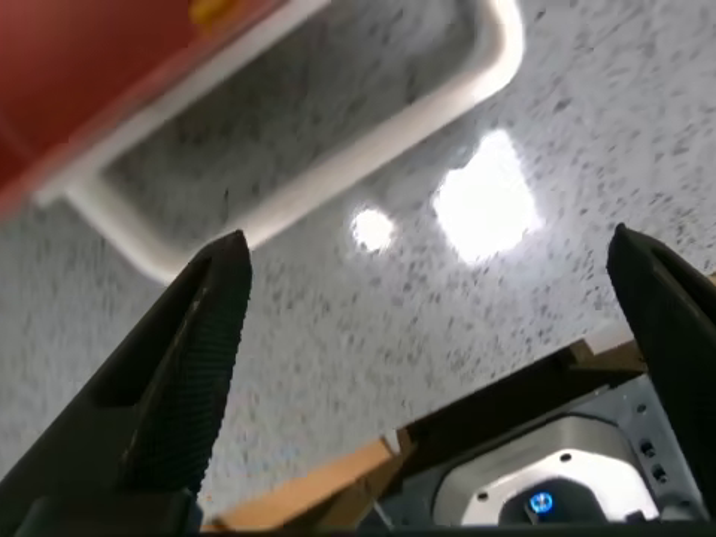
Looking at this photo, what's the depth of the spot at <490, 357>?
It's 22.9 cm away.
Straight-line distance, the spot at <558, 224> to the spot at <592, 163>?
They're about 2.9 cm apart.
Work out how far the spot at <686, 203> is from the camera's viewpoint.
The camera is 19.9 cm from the spot at <686, 203>.
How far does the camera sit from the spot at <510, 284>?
The depth is 21.4 cm.
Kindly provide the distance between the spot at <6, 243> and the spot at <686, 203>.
Around 28.4 cm.
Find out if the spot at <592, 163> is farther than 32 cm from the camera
no
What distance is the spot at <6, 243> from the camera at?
Depth: 20.1 cm.
